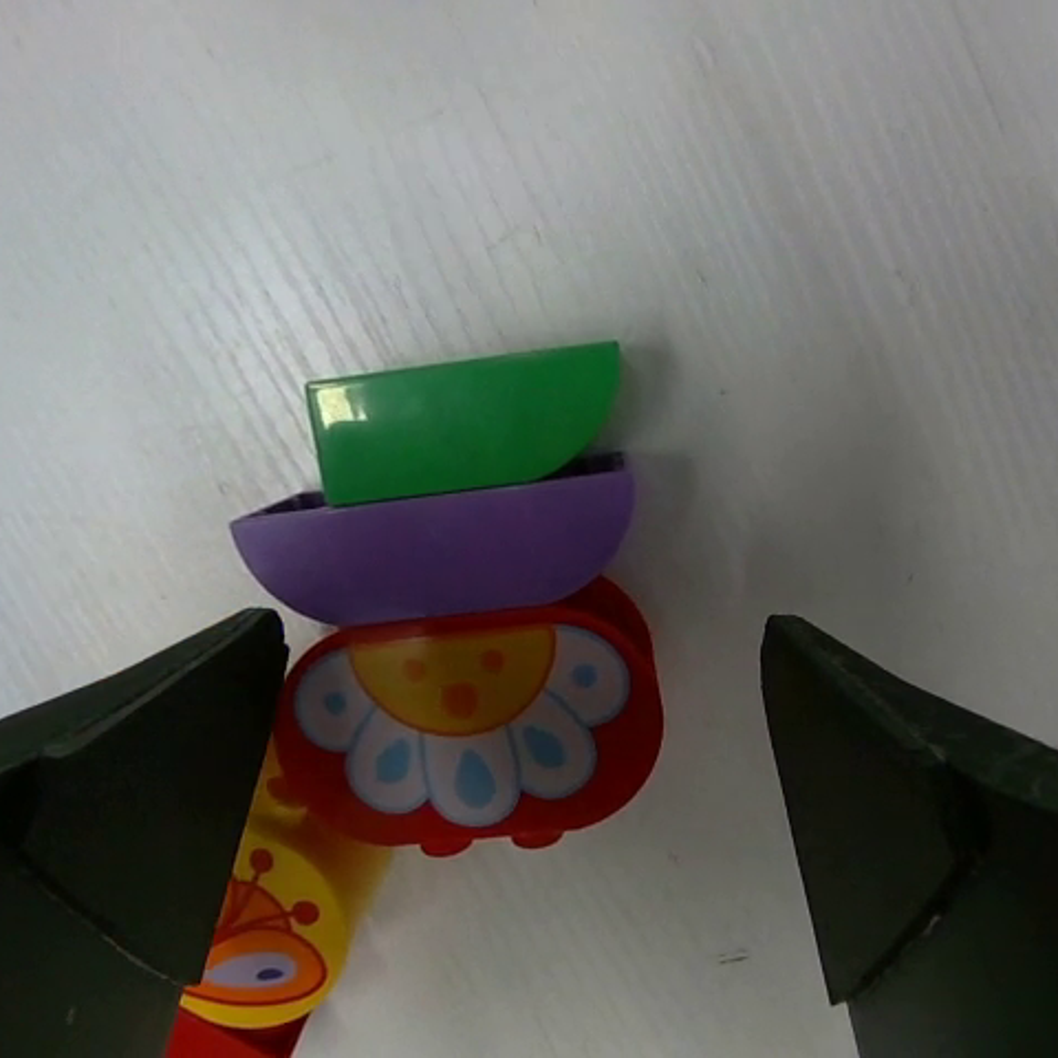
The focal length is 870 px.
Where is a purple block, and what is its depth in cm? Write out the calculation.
Position in the image: (519, 545)
Edge pixels: (250, 570), (628, 523)
Span in the image = √((628 - 250)² + (570 - 523)²) = 381 px
Actual span ≈ 6.0 cm
Distance = focal length × actual span / span in the image = 870 × 6.0 / 381 = 13.7 cm
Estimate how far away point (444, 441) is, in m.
0.131
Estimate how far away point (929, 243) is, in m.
0.151
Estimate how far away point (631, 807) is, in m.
0.173
